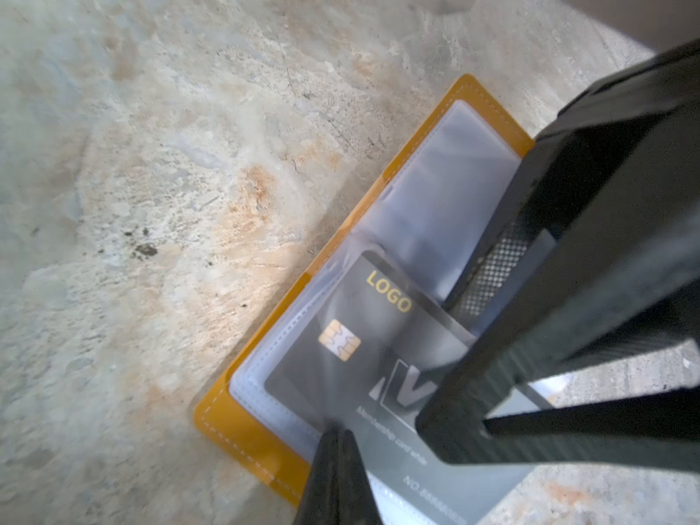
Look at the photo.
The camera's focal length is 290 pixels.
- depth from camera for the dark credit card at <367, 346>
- Around 3.7 inches
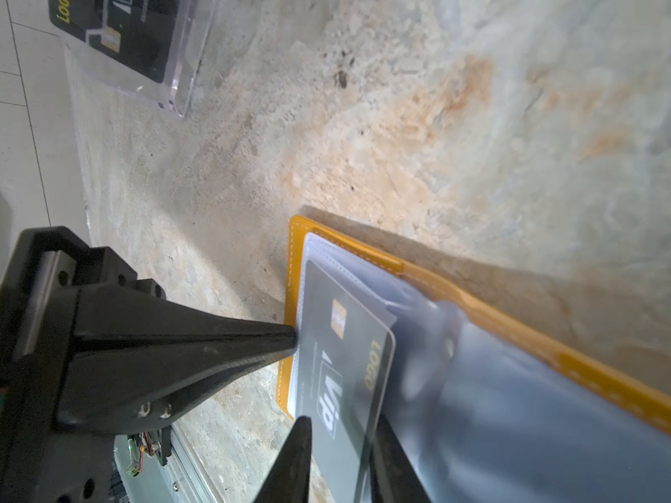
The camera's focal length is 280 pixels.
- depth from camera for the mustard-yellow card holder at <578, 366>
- Around 2.5 inches
